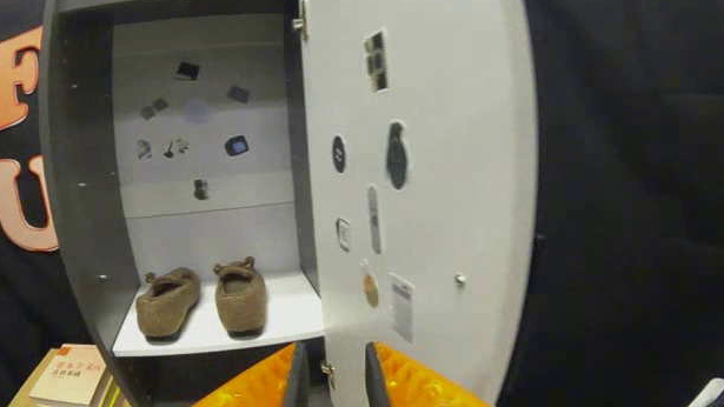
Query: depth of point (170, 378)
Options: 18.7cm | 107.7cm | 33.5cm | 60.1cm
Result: 60.1cm
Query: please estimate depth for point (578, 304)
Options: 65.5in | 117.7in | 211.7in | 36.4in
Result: 36.4in
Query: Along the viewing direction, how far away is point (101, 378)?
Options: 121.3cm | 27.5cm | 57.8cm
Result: 57.8cm
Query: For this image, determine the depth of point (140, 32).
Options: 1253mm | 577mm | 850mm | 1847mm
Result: 577mm
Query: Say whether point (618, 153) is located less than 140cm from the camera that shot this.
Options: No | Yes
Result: Yes
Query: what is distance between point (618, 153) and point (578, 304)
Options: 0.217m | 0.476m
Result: 0.476m
